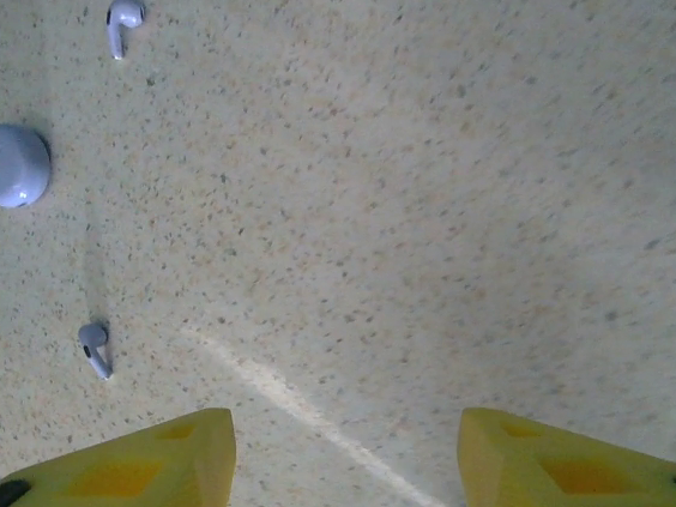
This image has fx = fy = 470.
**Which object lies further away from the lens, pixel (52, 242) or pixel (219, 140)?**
pixel (52, 242)

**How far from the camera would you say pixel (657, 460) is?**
approximately 67 mm

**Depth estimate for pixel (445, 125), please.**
approximately 206 mm

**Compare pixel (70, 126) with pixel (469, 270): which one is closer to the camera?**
pixel (469, 270)

